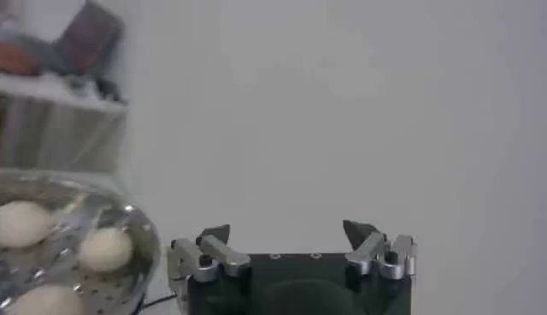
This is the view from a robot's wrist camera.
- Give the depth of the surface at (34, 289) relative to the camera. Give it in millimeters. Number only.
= 327
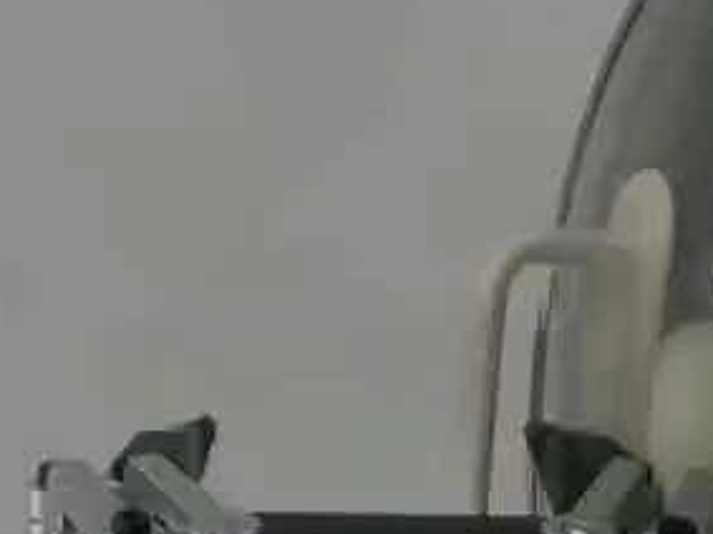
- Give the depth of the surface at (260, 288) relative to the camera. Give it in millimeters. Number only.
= 509
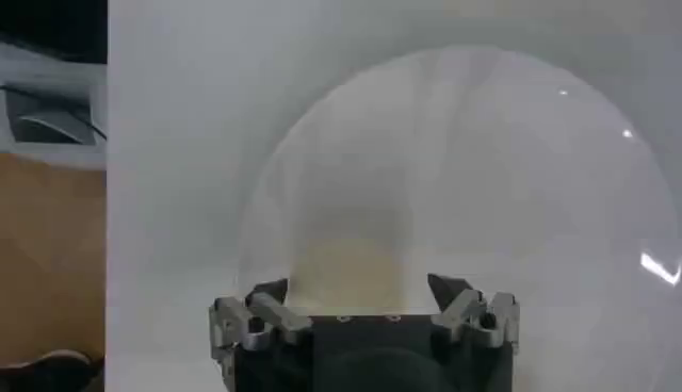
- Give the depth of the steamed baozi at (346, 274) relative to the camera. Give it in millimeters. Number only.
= 250
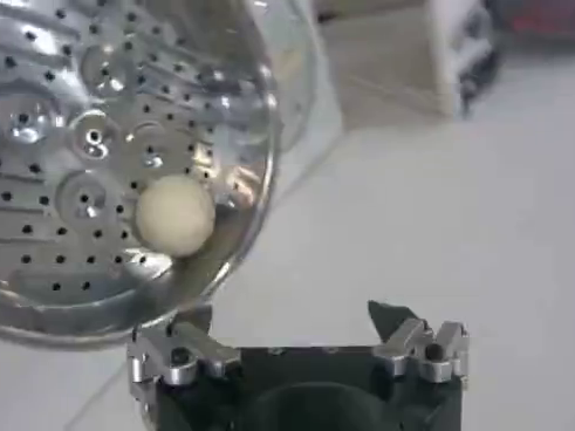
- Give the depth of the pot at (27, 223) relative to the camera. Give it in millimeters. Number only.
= 274
